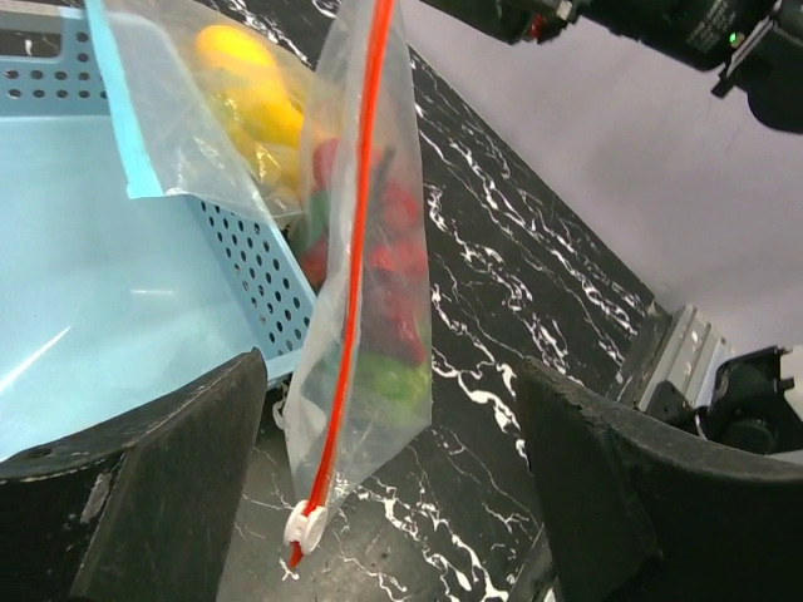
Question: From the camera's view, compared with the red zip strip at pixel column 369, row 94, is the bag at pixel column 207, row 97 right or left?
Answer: left

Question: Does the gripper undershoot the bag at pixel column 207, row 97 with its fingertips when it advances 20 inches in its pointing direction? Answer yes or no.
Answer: no

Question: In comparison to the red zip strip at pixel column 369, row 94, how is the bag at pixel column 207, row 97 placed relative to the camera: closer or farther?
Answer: farther

